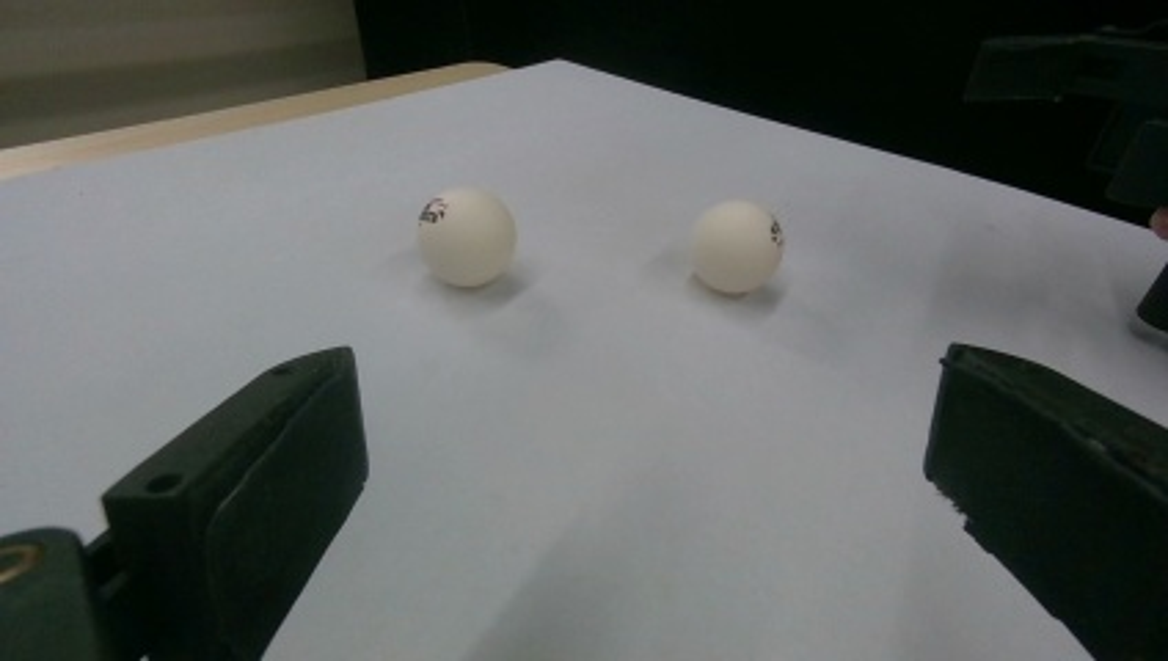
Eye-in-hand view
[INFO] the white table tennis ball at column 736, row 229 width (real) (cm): 3.5
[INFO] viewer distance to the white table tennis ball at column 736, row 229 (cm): 24.2
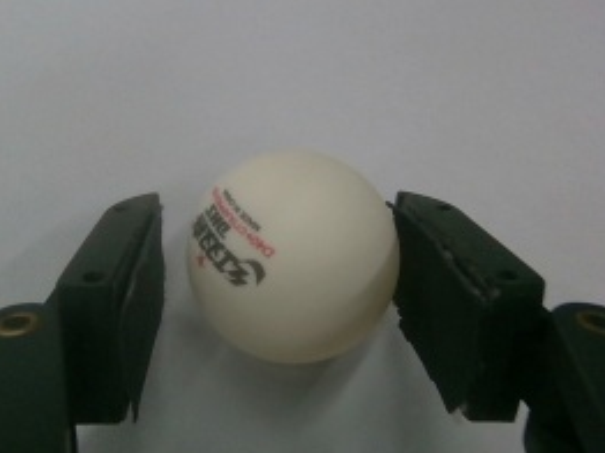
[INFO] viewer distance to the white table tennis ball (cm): 7.0
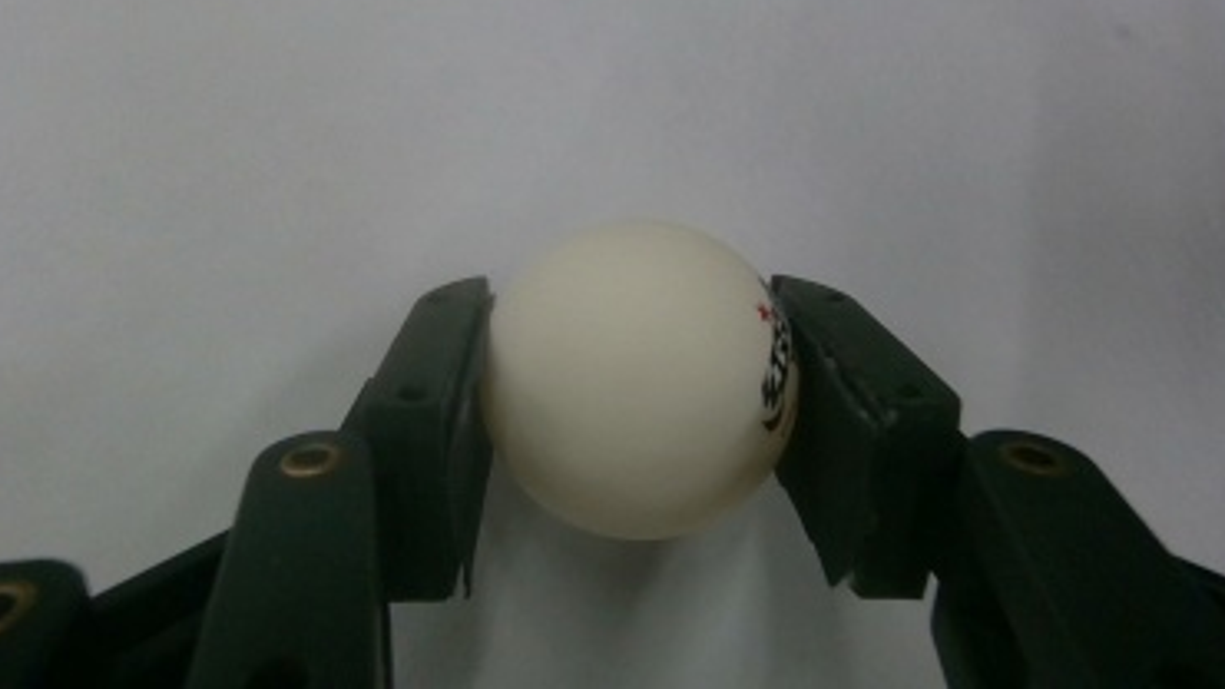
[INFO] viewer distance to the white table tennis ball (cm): 6.4
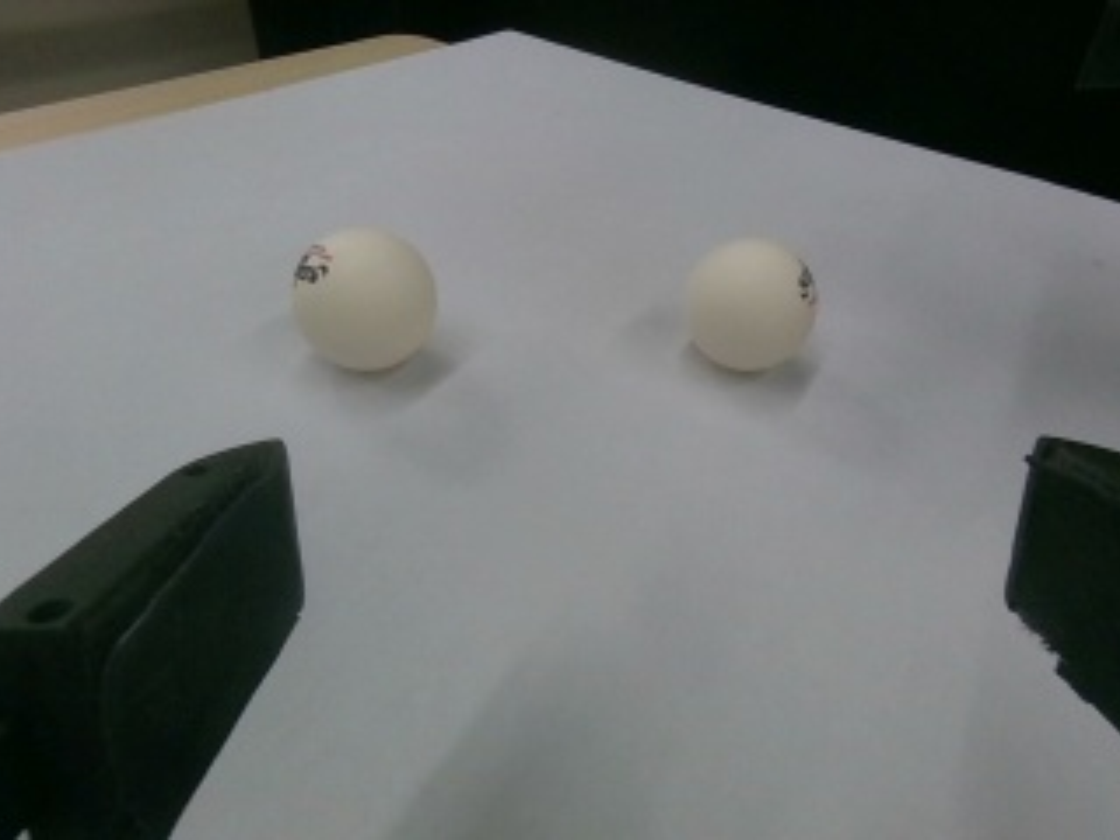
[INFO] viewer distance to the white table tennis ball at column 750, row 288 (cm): 21.5
